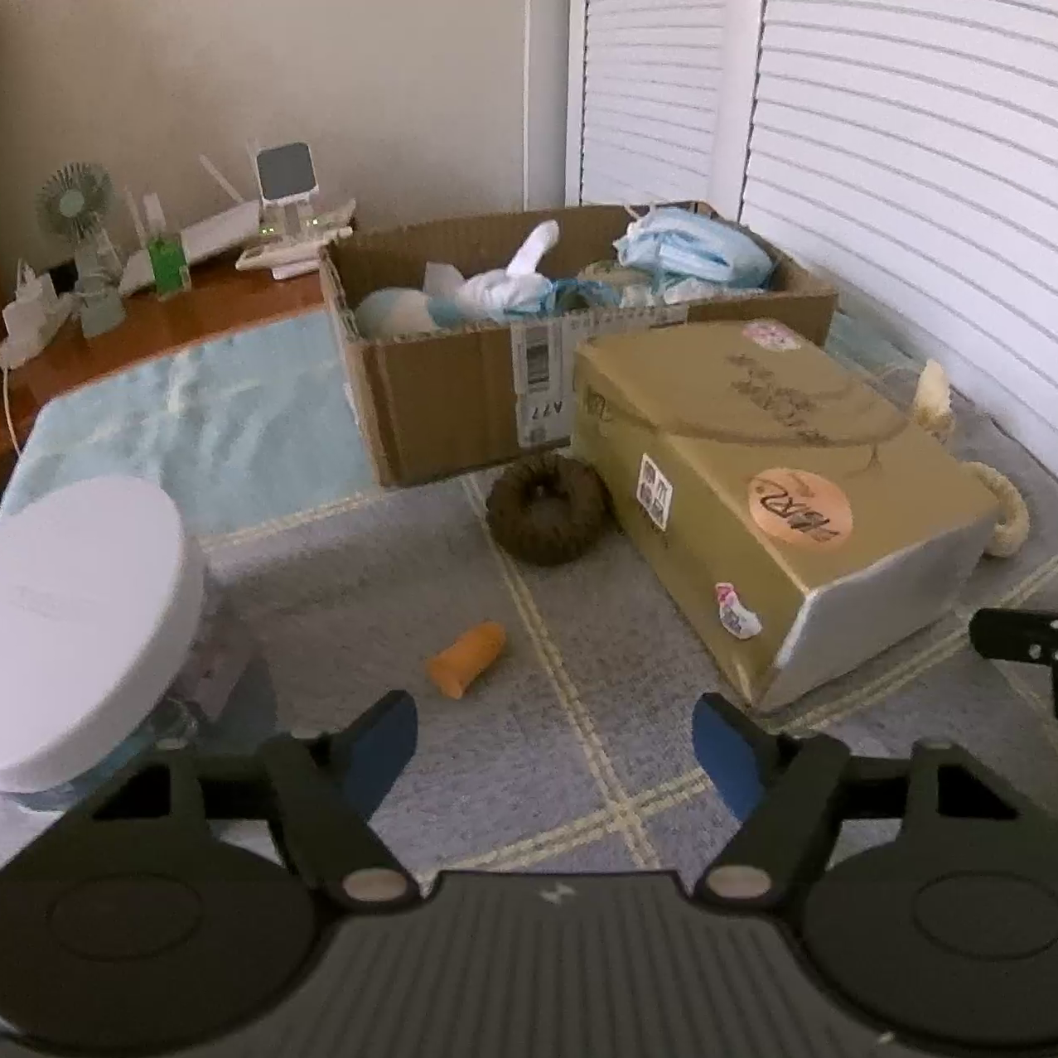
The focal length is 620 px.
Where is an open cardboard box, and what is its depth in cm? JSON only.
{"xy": [440, 398], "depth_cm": 22.2}
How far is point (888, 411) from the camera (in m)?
0.191
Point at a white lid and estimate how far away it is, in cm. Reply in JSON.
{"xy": [59, 638], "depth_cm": 11.0}
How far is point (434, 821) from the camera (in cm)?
15.6
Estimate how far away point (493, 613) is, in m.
0.206
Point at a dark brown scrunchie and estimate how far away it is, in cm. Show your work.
Pixel: (548, 521)
Endpoints: (488, 524), (608, 494)
Apparent span = √((608 − 488)² + (524 − 494)²) = 124 px
True span ≈ 4.5 cm
Depth = focal length × true span ÷ apparent span = 620 × 4.5 ÷ 124 = 22.5 cm
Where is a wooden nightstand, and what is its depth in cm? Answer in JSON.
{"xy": [150, 331], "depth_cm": 51.0}
